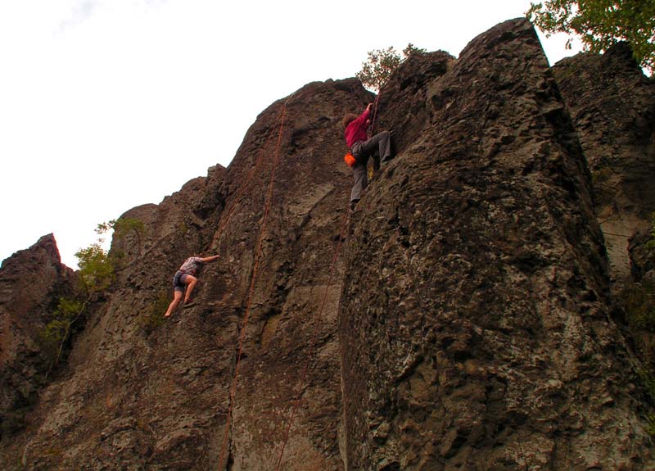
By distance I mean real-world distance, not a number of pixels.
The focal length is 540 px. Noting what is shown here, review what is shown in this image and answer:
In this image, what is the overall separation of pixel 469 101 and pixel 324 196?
543cm

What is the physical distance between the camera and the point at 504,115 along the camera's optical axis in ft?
23.9

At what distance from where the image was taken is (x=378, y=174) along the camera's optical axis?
8703 millimetres

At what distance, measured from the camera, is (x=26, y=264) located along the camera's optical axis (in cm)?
1616

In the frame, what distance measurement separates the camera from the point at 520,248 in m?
5.84

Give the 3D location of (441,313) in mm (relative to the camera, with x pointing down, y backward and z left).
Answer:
(811, -5617, -1191)

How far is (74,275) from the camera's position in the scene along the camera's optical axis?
16844mm

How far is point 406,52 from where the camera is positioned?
2602cm

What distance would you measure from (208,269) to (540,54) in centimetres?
822

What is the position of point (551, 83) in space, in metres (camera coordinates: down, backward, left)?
(-2.12, -7.50, -3.12)

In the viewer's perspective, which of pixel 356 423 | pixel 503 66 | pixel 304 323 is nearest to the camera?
pixel 356 423

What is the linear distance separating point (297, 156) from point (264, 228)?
8.78ft

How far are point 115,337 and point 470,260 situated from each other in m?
9.91

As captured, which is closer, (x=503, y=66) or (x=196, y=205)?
(x=503, y=66)

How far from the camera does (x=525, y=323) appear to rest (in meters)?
5.36

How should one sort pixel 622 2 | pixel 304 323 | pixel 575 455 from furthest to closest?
1. pixel 622 2
2. pixel 304 323
3. pixel 575 455

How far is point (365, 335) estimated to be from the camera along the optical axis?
6.45 m

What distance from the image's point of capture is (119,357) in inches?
482

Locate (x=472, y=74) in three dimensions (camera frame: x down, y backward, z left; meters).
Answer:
(-2.43, -8.15, -2.20)

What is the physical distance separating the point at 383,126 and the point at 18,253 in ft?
40.7

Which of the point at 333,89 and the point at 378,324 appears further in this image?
the point at 333,89

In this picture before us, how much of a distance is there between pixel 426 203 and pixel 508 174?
1062mm

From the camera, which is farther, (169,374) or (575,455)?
(169,374)
